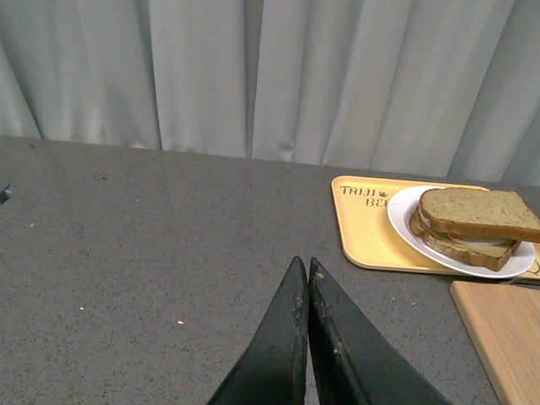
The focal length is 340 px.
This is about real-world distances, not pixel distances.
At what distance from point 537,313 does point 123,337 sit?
48.1 centimetres

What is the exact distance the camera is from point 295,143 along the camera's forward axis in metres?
0.676

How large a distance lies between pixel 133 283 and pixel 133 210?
15.7 cm

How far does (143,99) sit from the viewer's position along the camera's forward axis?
25.59 inches

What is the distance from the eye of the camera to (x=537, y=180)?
69.4 centimetres

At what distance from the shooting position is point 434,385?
33.6 centimetres

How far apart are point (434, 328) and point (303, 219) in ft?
0.786

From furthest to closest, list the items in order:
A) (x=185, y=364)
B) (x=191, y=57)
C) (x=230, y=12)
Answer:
1. (x=191, y=57)
2. (x=230, y=12)
3. (x=185, y=364)

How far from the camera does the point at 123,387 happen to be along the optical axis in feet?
1.031

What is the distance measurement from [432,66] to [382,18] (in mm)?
124

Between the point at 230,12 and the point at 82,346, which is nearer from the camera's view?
the point at 82,346

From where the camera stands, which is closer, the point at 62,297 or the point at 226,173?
the point at 62,297

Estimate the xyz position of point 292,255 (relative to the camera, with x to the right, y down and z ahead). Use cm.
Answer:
(3.2, 7.5, 47.7)

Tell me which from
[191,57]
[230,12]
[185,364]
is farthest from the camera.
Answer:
[191,57]

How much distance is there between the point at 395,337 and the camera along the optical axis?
37.9 centimetres

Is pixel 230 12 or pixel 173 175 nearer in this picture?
pixel 230 12

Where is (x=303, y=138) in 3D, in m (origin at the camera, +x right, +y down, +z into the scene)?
(0.065, -0.126, 0.667)

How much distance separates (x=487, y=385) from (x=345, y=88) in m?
0.465

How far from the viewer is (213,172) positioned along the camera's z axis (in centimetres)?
64.8

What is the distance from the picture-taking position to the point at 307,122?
0.646m

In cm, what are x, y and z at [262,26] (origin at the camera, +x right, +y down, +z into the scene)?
(-1.2, -27.8, 53.9)

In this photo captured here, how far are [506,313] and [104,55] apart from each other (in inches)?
28.13

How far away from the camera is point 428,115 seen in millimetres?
617
